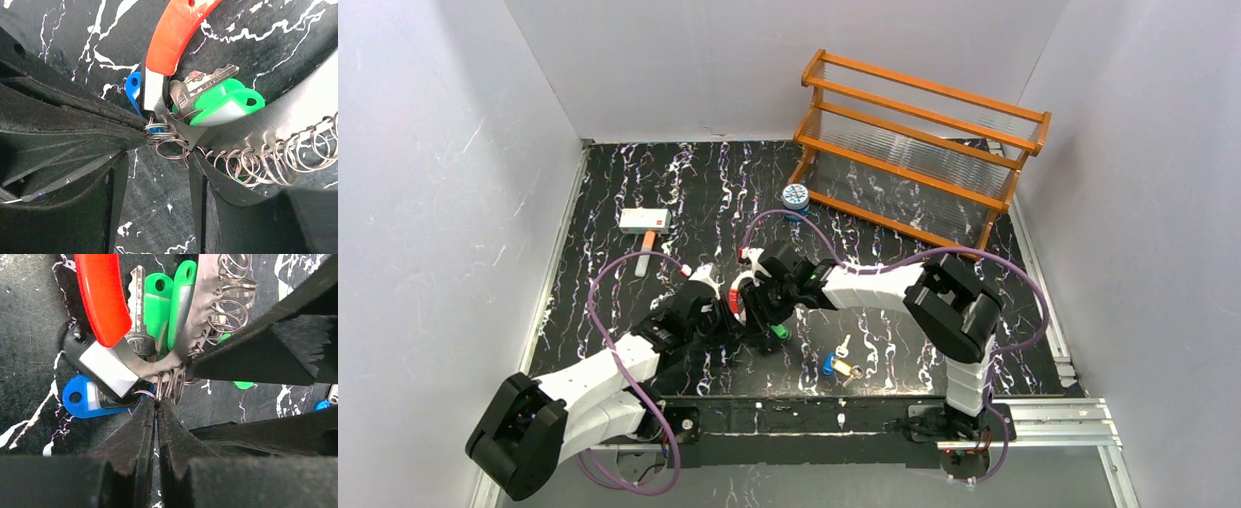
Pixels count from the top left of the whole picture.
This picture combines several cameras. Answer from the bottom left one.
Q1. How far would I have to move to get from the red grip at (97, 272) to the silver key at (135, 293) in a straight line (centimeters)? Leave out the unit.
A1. 3.5

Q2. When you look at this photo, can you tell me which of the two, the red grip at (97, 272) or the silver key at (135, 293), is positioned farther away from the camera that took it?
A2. silver key

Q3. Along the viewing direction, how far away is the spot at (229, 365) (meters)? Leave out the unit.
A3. 0.152

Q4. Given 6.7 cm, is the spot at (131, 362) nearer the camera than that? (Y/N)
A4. N

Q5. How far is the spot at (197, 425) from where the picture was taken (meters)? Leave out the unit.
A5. 0.194

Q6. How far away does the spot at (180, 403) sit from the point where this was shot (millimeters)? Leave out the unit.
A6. 181

